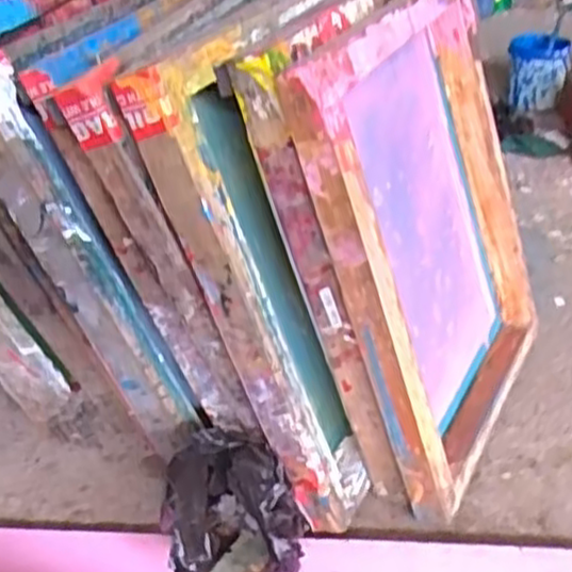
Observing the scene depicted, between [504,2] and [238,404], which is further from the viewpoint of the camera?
[504,2]

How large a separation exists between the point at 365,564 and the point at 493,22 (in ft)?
5.602

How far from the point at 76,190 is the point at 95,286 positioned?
0.084 metres

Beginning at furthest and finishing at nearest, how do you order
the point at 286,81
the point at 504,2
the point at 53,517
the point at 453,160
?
the point at 504,2 > the point at 453,160 > the point at 53,517 > the point at 286,81

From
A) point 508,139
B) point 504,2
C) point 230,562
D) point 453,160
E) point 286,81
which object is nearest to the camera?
point 286,81

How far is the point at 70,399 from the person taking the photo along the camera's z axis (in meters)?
0.830

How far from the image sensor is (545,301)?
105.6 centimetres

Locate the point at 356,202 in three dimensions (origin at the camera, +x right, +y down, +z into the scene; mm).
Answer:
(55, -65, 622)

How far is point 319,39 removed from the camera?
65.4 centimetres

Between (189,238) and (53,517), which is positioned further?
(53,517)

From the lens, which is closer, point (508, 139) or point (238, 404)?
point (238, 404)

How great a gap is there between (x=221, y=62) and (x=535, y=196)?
816mm

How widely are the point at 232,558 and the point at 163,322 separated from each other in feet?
0.731

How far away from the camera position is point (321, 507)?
0.734m

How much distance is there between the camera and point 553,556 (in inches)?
27.56

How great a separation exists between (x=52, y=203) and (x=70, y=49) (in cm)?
12.8

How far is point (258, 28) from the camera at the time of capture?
670mm

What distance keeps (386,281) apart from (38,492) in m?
0.436

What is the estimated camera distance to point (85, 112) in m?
0.594

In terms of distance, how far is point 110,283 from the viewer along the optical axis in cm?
69.3

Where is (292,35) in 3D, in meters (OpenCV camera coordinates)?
(0.005, -0.197, 0.626)

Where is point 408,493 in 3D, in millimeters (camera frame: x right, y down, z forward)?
(119, 201, 754)

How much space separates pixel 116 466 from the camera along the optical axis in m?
0.843
